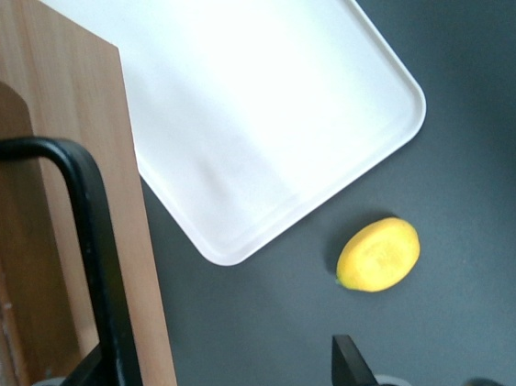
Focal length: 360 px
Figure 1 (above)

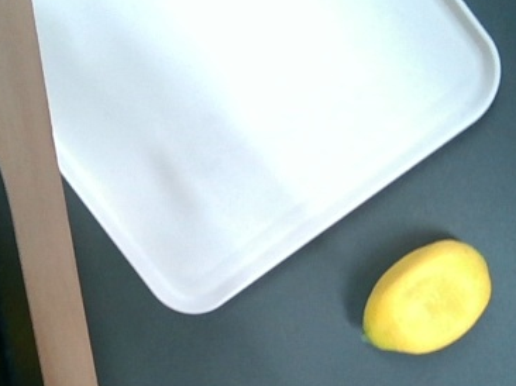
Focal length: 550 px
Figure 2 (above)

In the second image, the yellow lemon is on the right.
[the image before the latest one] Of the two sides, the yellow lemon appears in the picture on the right.
